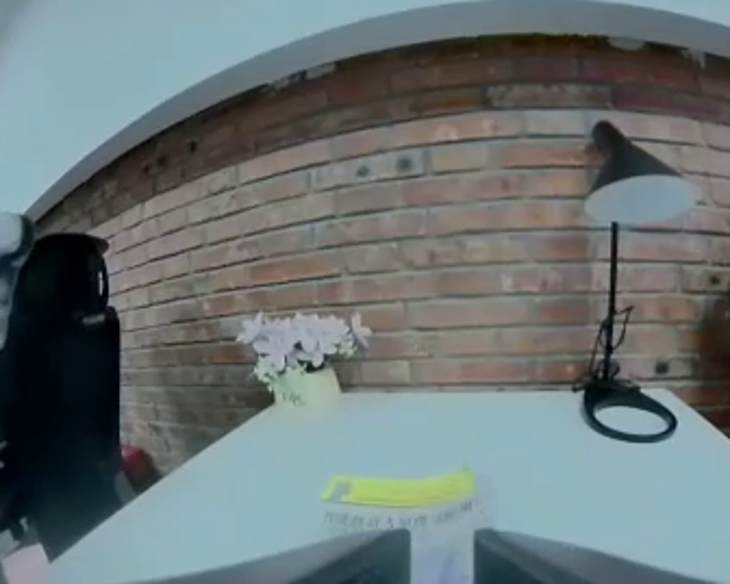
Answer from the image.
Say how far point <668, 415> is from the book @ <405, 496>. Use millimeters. approx 423 mm
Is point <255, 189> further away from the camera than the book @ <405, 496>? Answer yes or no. yes
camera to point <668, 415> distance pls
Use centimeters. Around 33.7 cm.
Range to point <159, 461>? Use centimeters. Around 100.4 cm.
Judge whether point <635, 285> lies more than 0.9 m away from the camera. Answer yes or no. no
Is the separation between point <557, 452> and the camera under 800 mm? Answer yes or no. yes
